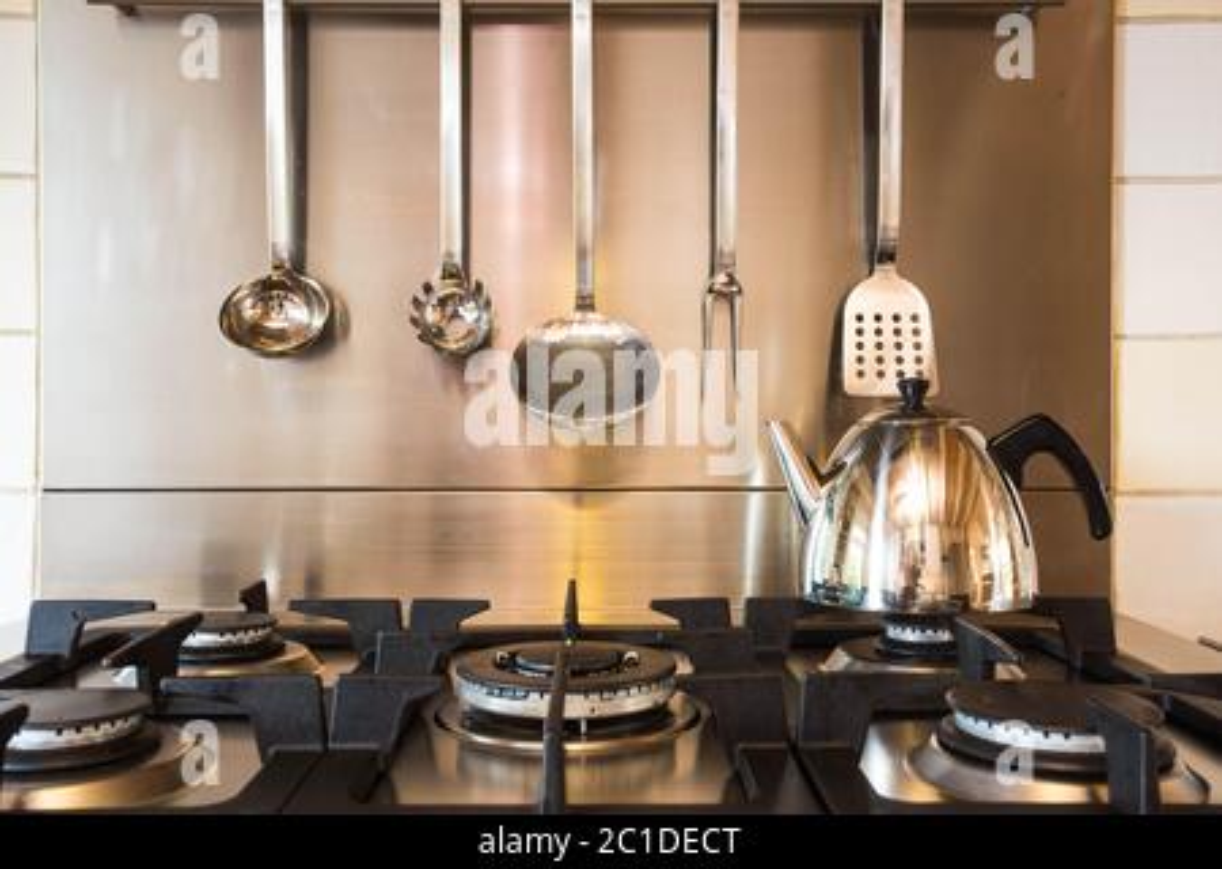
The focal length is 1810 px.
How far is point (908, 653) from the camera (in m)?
1.249
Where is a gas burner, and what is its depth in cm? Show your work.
Position in the image: (574, 729)
Endpoints: (441, 726), (699, 718)
Span in the image = sqrt((699 - 441)**2 + (726 - 718)**2) = 258 px
Actual span ~ 15.6 cm
Depth = focal length * actual span / span in the image = 1810 * 15.6 / 258 = 109.4 cm
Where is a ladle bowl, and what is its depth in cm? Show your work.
Position in the image: (275, 313)
Endpoints: (221, 324), (329, 302)
Span in the image = sqrt((329 - 221)**2 + (324 - 302)**2) = 110 px
Actual span ~ 8.6 cm
Depth = focal length * actual span / span in the image = 1810 * 8.6 / 110 = 141.5 cm
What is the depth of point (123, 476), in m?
1.413
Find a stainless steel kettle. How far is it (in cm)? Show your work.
Position in the image: (927, 509)
Endpoints: (799, 520), (1103, 495)
Span in the image = sqrt((1103 - 799)**2 + (520 - 495)**2) = 305 px
Actual span ~ 19.7 cm
Depth = focal length * actual span / span in the image = 1810 * 19.7 / 305 = 116.9 cm
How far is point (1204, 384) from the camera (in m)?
1.427
